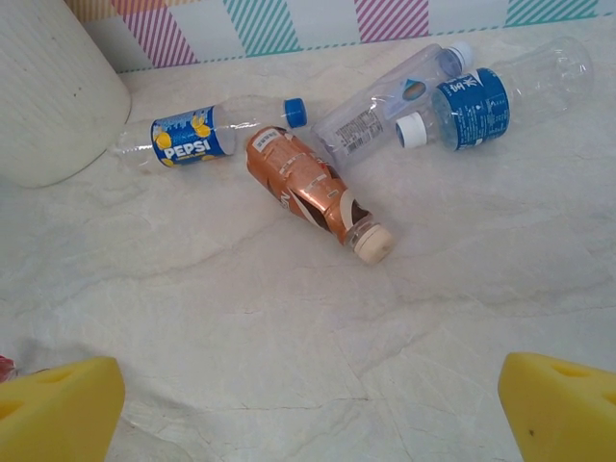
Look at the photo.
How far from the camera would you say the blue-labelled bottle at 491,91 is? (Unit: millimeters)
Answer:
315
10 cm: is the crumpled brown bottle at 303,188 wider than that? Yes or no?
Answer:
no
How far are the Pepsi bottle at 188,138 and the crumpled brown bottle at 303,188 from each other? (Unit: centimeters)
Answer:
16.3
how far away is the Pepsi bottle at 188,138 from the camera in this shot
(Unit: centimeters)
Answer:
41.2
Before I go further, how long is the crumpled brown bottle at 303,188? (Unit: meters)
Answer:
0.167
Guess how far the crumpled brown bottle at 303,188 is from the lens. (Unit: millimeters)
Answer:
332
